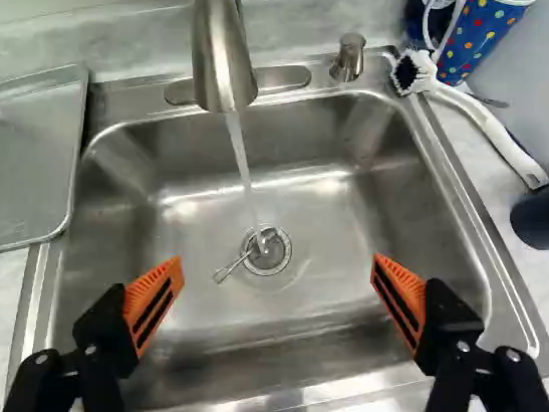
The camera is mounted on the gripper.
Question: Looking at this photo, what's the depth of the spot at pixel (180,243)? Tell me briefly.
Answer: The depth is 52.6cm.

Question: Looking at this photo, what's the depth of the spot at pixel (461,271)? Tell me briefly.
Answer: The depth is 32.7cm.

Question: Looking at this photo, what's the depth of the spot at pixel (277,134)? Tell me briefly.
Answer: The depth is 47.5cm.

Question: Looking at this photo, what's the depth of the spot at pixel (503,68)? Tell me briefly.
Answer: The depth is 36.7cm.

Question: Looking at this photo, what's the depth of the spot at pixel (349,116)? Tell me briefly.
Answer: The depth is 46.1cm.

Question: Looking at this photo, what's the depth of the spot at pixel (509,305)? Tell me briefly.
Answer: The depth is 28.5cm.

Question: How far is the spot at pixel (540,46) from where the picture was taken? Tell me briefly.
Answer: About 31.1cm from the camera.

